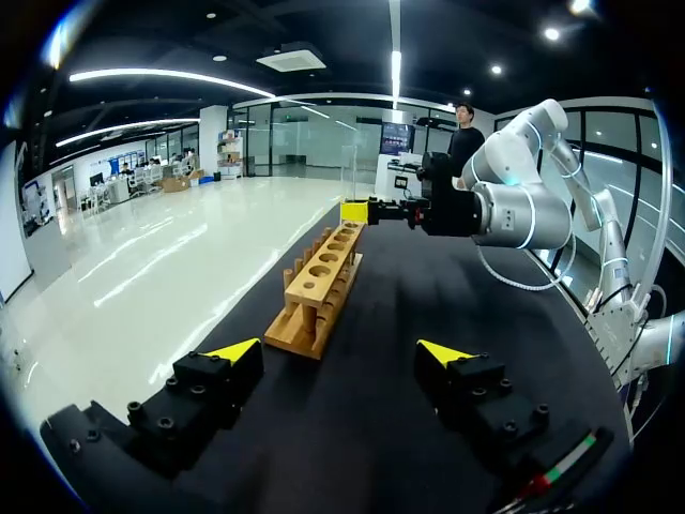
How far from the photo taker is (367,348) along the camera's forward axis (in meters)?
0.254

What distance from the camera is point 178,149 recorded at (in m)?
5.054

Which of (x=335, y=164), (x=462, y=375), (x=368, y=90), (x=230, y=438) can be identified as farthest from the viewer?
(x=335, y=164)

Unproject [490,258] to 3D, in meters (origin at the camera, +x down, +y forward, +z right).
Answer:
(-0.008, 0.517, 0.381)

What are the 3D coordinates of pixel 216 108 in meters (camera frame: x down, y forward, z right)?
(-4.448, 4.606, -3.822)

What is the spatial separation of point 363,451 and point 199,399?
15.8 cm

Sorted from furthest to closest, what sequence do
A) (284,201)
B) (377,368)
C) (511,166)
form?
(284,201)
(511,166)
(377,368)

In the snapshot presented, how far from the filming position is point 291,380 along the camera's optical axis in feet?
0.671

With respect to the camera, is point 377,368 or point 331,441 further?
point 377,368

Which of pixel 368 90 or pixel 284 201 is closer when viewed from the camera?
pixel 284 201

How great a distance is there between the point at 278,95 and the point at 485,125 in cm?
547.3

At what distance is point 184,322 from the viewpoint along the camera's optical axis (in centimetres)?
125.1

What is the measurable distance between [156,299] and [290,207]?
268.9cm

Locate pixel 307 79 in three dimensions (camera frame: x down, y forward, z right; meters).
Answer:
(-4.228, 3.930, -0.938)

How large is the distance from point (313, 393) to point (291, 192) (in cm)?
480.0

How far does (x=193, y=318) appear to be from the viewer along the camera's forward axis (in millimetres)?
1306

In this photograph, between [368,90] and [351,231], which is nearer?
[351,231]

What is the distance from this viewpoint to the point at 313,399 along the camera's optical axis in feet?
0.613

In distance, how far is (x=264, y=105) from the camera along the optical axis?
16.662 feet

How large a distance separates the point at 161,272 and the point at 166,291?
42.9 cm

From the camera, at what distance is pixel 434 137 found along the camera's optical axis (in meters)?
4.872

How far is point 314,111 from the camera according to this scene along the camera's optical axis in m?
5.199

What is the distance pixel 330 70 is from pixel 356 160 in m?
2.563
